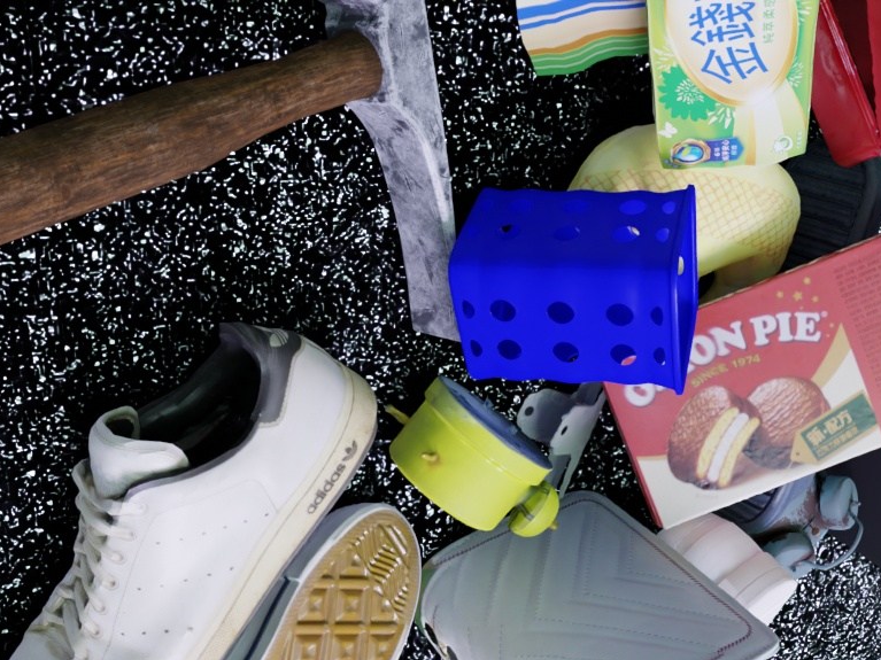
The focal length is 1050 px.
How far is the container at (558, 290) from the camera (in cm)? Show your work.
Opposite edges: (449, 290), (698, 290)
Real size ≈ 12.9 cm
Size in pixels = 698 - 449 = 249 px
Distance = focal length · real size / size in pixels = 1050 · 12.9 / 249 = 54.4 cm
